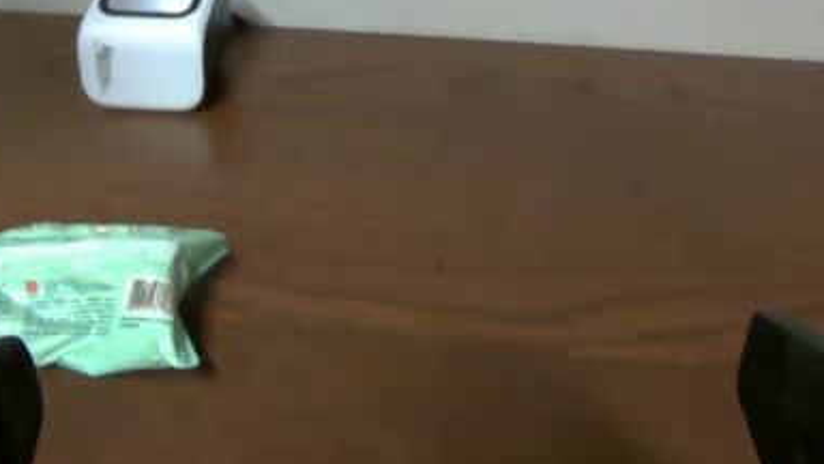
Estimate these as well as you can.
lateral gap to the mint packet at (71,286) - left by 0.13 m
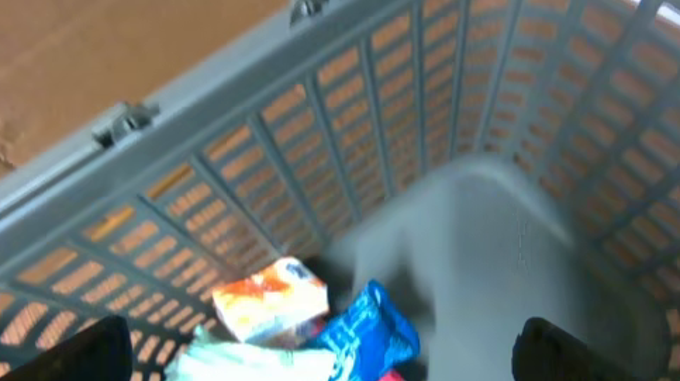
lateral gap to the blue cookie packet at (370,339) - right by 0.03 m
